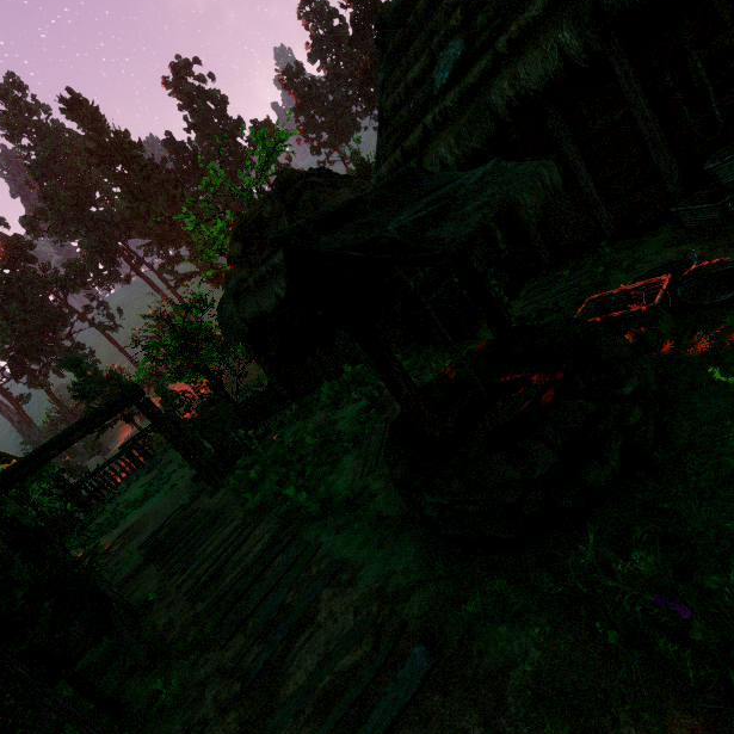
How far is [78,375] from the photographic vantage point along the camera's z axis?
1120 inches

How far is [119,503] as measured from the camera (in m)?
18.3

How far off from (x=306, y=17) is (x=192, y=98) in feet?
62.0

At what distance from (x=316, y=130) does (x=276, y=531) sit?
5744 centimetres

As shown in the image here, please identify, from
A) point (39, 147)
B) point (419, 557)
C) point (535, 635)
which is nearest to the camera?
point (535, 635)

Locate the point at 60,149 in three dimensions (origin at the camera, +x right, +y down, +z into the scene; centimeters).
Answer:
(-3967, -2810, 4994)

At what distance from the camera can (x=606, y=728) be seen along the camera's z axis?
190 centimetres

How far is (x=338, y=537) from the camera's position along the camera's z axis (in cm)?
489

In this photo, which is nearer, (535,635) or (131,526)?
(535,635)

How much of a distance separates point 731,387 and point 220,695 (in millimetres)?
5341

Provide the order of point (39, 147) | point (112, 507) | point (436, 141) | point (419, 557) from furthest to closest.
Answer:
point (39, 147) → point (112, 507) → point (436, 141) → point (419, 557)

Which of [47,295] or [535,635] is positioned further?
[47,295]

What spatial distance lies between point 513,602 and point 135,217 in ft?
188

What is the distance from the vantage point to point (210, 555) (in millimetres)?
6931

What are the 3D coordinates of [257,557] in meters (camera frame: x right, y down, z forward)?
(-1.63, 2.85, 5.74)

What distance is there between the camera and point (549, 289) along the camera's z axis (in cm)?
741

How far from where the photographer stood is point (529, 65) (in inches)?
248

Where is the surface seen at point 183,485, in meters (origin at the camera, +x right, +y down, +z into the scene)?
(-6.58, 4.26, 13.86)

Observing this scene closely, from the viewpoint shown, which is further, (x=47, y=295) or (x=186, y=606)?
(x=47, y=295)

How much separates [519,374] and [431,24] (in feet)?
31.5

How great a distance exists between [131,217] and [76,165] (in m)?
11.8

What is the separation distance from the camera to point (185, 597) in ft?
20.1

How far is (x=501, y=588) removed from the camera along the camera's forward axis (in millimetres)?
2736
